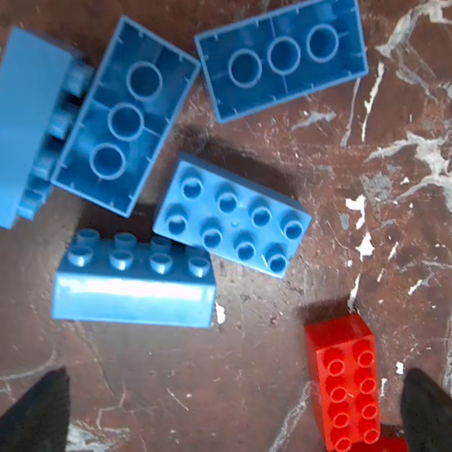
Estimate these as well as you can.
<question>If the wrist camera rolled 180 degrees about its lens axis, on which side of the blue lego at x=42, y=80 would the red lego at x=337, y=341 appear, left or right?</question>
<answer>Left</answer>
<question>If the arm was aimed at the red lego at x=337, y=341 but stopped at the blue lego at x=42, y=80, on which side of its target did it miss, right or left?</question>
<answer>Left</answer>
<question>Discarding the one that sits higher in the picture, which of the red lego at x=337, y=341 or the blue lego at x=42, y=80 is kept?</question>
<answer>The red lego</answer>
